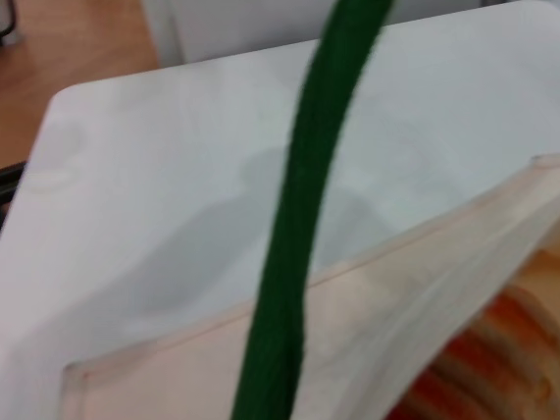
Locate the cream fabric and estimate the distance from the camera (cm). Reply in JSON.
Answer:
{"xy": [346, 333], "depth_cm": 37.4}

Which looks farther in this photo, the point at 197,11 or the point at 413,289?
the point at 197,11

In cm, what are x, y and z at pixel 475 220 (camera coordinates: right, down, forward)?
(14.2, 0.7, 43.1)

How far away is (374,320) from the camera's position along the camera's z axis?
377mm

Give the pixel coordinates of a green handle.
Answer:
[292, 269]

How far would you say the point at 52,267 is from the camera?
0.46m

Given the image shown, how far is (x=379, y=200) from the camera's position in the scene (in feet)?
1.51

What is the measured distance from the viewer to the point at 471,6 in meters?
0.75

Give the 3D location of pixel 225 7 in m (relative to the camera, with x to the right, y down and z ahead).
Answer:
(-0.062, -0.230, 0.680)

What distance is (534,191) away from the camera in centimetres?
44.5

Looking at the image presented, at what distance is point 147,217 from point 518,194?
0.29m

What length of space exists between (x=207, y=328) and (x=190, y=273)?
0.06 metres

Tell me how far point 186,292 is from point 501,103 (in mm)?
330

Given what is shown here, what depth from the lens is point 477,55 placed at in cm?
61.2

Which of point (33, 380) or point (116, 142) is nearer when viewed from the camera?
point (33, 380)

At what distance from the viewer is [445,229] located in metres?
0.43

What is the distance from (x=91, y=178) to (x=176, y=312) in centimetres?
20.1

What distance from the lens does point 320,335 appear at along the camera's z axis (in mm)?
377

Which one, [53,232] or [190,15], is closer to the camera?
[53,232]
